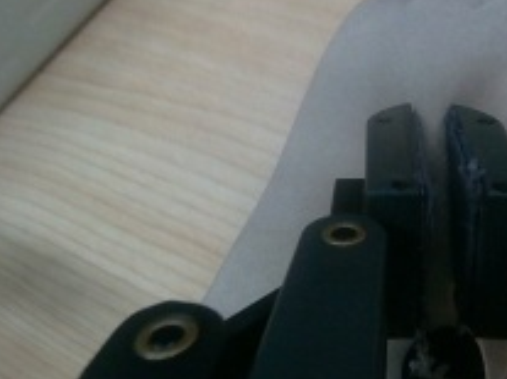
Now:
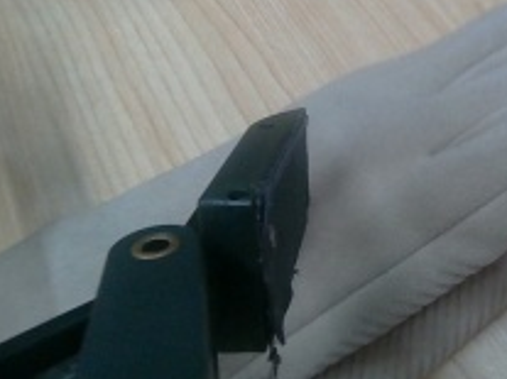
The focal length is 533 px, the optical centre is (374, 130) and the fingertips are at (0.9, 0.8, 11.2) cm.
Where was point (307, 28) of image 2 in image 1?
[271, 72]
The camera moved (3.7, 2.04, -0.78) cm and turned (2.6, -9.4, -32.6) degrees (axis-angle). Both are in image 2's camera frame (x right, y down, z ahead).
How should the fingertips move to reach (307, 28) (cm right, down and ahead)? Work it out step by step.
Match in image 1: (271, 72)
Lens distortion: small
Corrected for the turn = (271, 72) rotated by (-2.6, 9.4, 32.6) degrees = (395, 74)
Disparity in x = 395 - 307 = 88 px
Pixels from centre = 395 - 374 = 21 px
Depth = (focal length * move right - pixels from centre * move ahead) / disparity = (533 * 3.7 - 21 * (-0.78)) / 88 = (1972.1 - (-16.38)) / 88 = 1988.48 / 88 = 22.6 cm
Right of the camera = (x - centre x) * depth / focal length = (307 - 374) * 22.6 / 533 = -2.8 cm
Down from the camera = (y - centre y) * depth / focal length = (28 - 130) * 22.6 / 533 = -4.3 cm
From the fingertips = (right, down, depth) - fingertips = (-2.8, -4.3, 22.6) - (0.9, 0.8, 11.2) = (-3.7, -5.1, 11.4) cm
Would closing now pinch that exact spot? no
